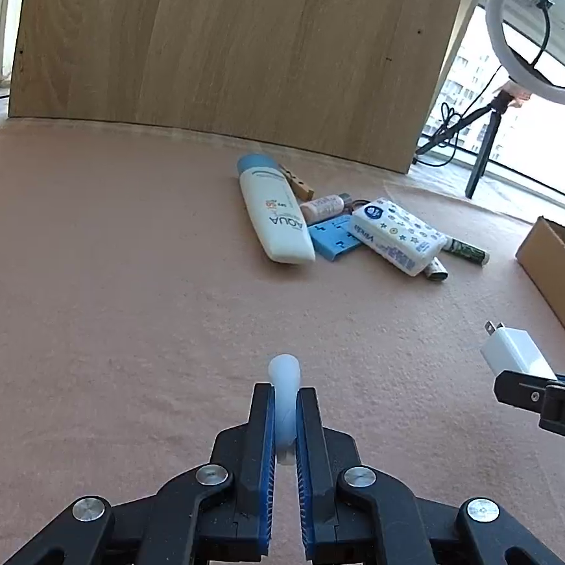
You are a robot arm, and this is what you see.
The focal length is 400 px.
Prompt: Report the longest visible dimension of the white patterned tissue pack. Measure in cm. Leave out the unit.
Response: 7.8

Prompt: Taking depth into account, what's the distance between the white patterned tissue pack at column 381, row 225 and the bottle at column 269, row 198? Measure in cm. Leave out the unit.
Response: 9.6

Prompt: In this picture, how far from the camera is the bottle at column 269, row 198? Measure in cm. Leave out the unit.
Response: 31.3

